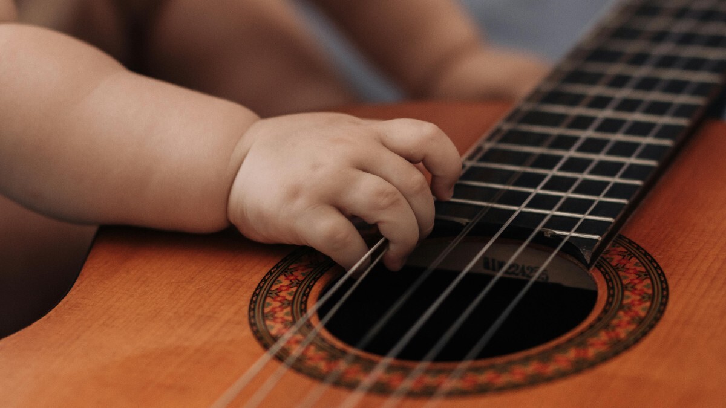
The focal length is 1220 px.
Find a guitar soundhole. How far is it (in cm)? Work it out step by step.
Pixel: (512, 336)
Edges: (319, 314), (595, 291)
Size in the image = √((595 − 319)² + (314 − 291)²) = 277 px
Real size ≈ 8.3 cm
Depth = focal length × real size / size in the image = 1220 × 8.3 / 277 = 36.6 cm
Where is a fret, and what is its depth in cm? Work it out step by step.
Pixel: (549, 172)
Edges: (464, 163), (642, 182)
Size in the image = √((642 − 464)² + (182 − 163)²) = 179 px
Real size ≈ 6.0 cm
Depth = focal length × real size / size in the image = 1220 × 6.0 / 179 = 40.9 cm
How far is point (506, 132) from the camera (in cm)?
44.2
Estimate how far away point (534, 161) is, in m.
0.42
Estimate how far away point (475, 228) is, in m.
0.38
